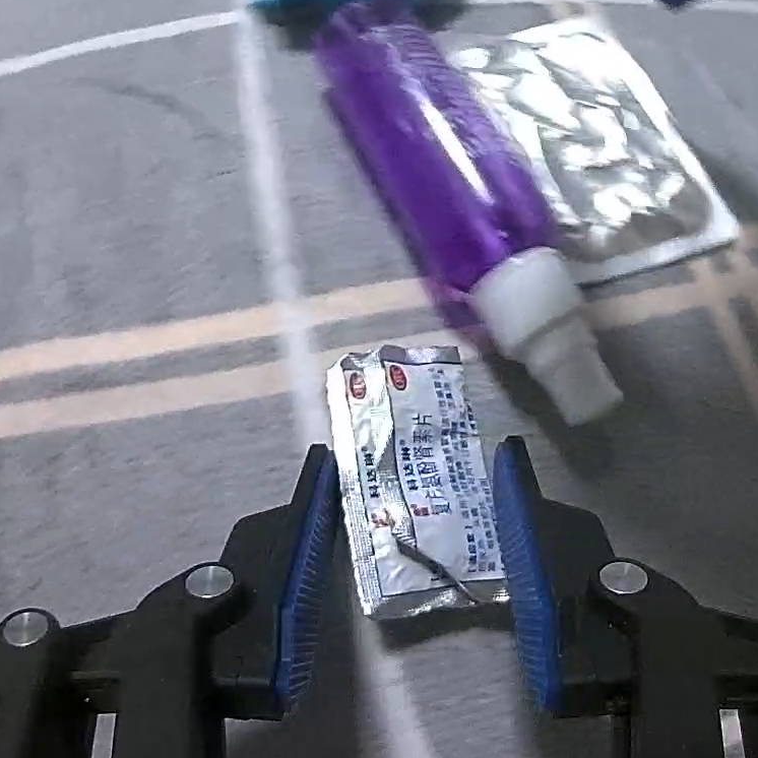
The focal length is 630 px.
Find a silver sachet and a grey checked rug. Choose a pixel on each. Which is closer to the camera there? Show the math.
Silver sachet: pixel (420, 482), depth ≈ 12.1 cm
Grey checked rug: pixel (42, 205), depth ≈ 15.3 cm
Compare the depths: 12.1 < 15.3
Closer: silver sachet
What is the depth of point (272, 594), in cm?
7.6
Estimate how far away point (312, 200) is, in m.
0.164
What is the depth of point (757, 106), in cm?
20.8
